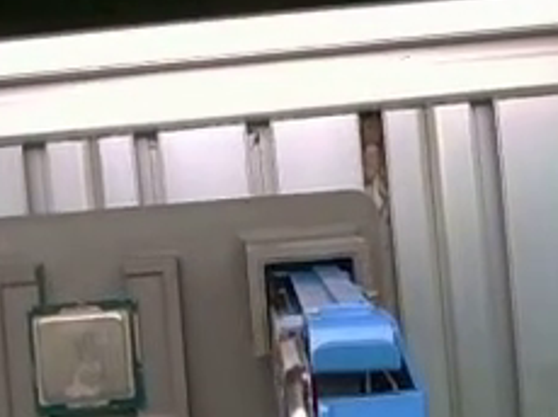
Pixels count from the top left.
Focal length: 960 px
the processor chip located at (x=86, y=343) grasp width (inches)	1.3
